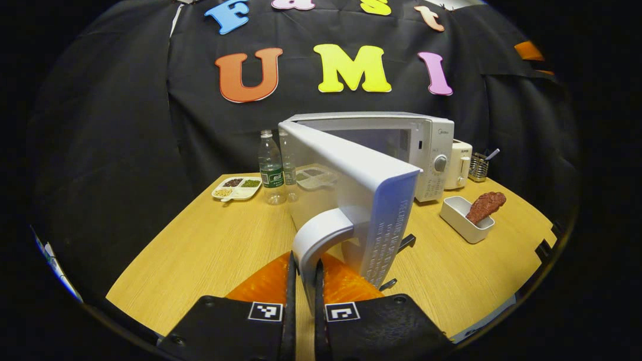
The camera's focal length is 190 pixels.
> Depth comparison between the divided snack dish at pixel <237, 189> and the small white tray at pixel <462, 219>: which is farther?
divided snack dish
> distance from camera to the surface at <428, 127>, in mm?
362
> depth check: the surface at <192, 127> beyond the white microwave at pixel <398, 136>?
yep
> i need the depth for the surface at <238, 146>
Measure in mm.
742
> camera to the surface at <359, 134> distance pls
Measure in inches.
17.8
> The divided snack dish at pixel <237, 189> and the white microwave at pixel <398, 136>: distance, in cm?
50.5
